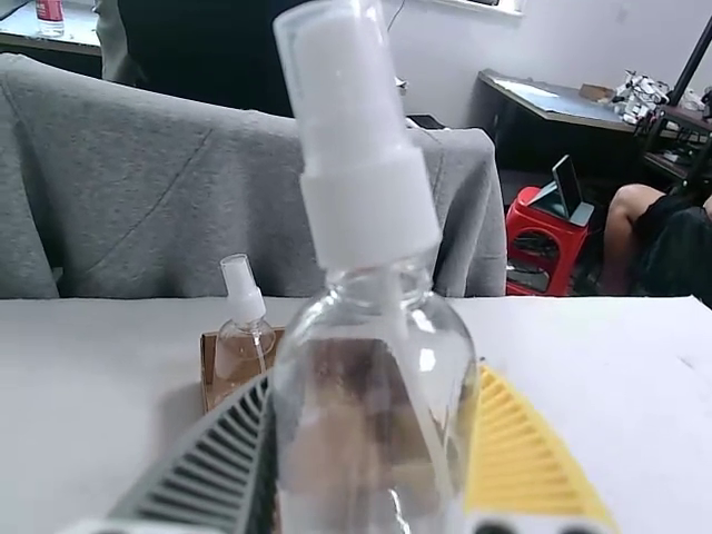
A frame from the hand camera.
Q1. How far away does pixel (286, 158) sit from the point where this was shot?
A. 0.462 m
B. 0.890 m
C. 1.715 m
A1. A.

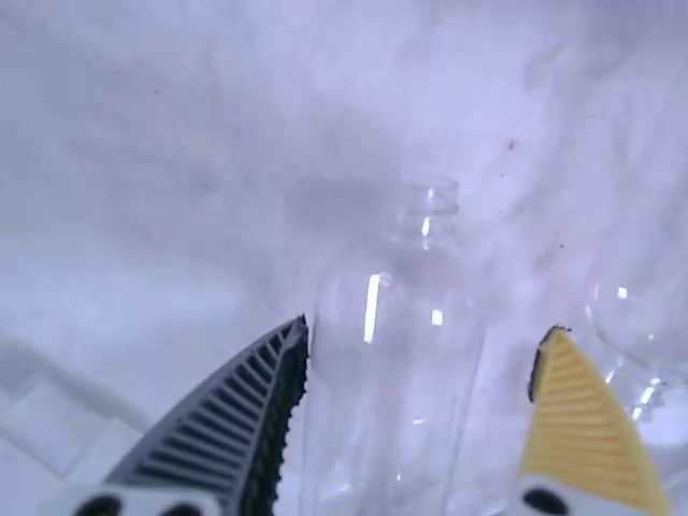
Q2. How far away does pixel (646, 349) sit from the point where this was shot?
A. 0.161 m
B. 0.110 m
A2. A.

